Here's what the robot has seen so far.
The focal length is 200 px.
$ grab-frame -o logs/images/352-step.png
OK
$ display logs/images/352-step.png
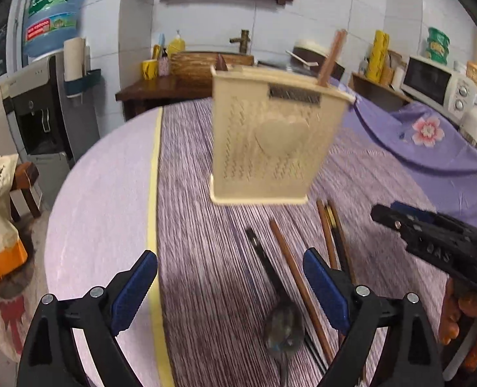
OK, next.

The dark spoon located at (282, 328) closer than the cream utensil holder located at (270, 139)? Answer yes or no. Yes.
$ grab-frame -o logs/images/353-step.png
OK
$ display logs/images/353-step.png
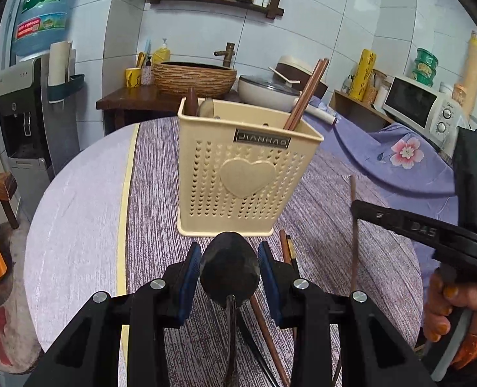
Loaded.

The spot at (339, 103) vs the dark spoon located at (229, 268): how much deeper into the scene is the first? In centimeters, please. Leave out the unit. 105.4
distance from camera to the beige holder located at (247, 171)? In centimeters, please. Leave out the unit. 19.3
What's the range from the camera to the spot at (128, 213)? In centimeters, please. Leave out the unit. 24.7
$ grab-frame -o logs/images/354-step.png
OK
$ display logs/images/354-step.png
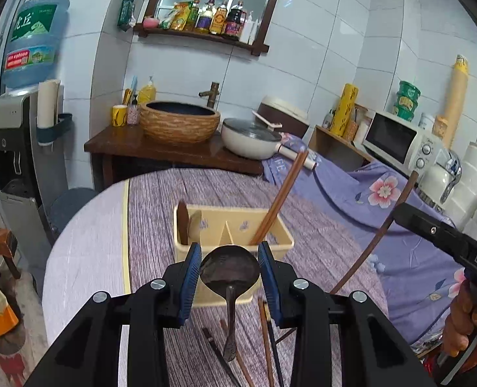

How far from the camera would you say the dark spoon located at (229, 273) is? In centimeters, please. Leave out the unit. 11.3
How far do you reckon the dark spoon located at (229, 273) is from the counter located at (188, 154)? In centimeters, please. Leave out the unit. 70.6
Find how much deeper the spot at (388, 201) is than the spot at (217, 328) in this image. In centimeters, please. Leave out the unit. 41.6
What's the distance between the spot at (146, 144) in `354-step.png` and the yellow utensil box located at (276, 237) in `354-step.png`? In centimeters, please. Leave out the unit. 70.4
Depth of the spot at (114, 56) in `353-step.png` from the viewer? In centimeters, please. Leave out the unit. 62.8
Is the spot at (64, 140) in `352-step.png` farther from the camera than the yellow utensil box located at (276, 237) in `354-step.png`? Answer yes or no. Yes.
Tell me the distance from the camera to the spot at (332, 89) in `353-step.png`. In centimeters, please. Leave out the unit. 112.5
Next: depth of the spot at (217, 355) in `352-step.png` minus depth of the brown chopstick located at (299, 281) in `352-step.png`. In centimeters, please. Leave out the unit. -5.7
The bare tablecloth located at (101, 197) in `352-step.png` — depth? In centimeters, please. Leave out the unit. 22.8
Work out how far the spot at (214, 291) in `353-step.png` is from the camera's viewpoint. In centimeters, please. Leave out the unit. 10.4
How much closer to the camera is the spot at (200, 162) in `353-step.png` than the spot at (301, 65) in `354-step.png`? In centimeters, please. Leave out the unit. 86.1
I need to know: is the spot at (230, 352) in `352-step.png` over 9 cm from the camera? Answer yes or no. Yes.
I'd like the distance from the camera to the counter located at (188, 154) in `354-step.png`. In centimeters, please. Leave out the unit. 76.1
